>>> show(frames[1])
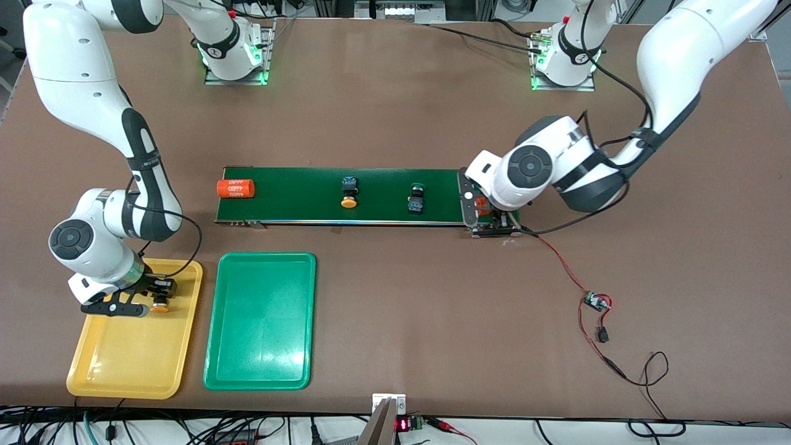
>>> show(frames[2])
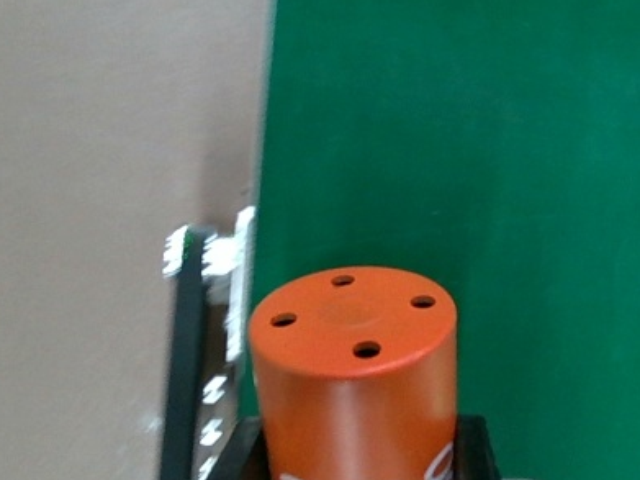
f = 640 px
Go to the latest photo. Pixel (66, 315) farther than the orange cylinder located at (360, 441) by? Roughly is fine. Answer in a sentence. From the camera, pixel (66, 315) is more distant than the orange cylinder located at (360, 441) by 15cm.
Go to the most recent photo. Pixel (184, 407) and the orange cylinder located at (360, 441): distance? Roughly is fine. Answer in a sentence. The direct distance between pixel (184, 407) and the orange cylinder located at (360, 441) works out to 11cm.
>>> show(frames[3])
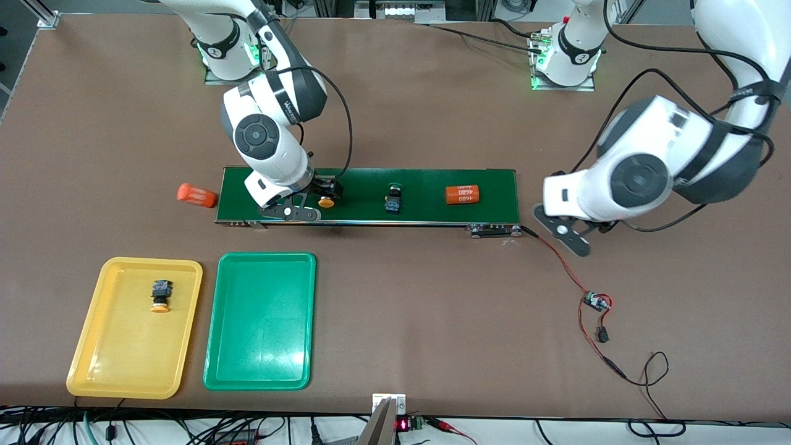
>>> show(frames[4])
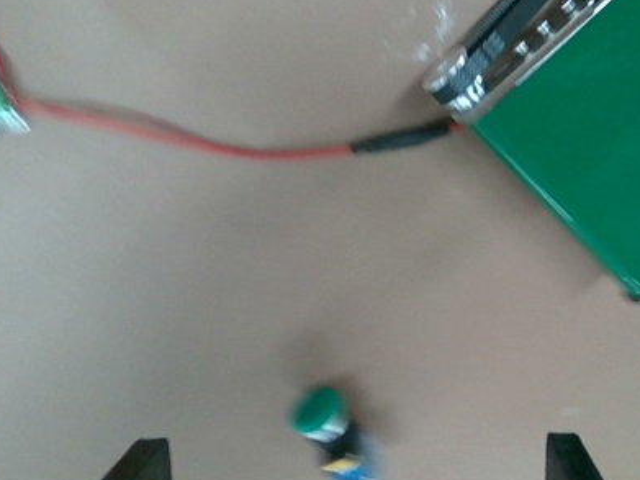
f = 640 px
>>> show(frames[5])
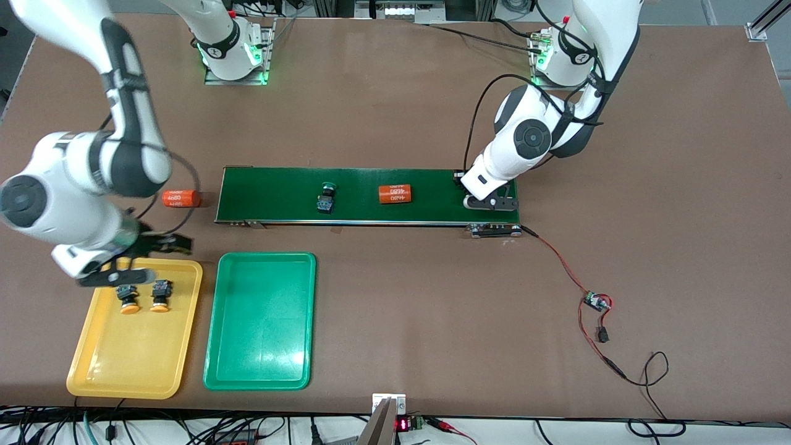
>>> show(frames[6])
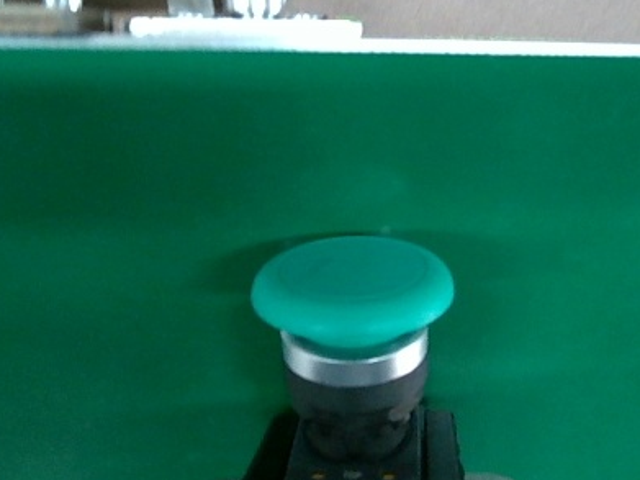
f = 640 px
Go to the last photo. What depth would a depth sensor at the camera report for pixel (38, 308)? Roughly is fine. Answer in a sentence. In camera coordinates, pixel (38, 308) has a depth of 15cm.
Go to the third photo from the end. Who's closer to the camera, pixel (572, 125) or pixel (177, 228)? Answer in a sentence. Of pixel (177, 228) and pixel (572, 125), the one nearer the lens is pixel (572, 125).
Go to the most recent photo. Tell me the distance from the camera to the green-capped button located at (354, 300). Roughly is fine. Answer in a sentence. The green-capped button located at (354, 300) lies at roughly 12cm from the camera.
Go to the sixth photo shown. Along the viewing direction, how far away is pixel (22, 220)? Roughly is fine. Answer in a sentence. The depth of pixel (22, 220) is 14cm.
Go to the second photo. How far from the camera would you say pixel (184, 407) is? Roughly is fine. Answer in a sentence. Seen from the camera, pixel (184, 407) lies at a depth of 22cm.
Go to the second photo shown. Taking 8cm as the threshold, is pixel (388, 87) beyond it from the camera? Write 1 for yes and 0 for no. 1
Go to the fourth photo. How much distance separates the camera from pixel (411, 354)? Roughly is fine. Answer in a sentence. By my estimate, pixel (411, 354) is 45cm from the camera.
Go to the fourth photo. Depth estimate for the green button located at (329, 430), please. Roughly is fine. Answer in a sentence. Measured from the camera, the green button located at (329, 430) is 44cm away.
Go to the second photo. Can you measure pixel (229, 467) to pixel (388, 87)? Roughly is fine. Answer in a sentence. Pixel (229, 467) and pixel (388, 87) sit about 11cm from each other.
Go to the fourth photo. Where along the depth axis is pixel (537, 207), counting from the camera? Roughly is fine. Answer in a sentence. Pixel (537, 207) has a depth from the camera of 39cm.
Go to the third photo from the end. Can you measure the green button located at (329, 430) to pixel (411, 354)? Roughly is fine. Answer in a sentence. Going straight from the green button located at (329, 430) to pixel (411, 354) covers 8cm.
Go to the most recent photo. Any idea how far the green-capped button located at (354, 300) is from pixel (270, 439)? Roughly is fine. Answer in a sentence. The green-capped button located at (354, 300) and pixel (270, 439) are 5cm apart.
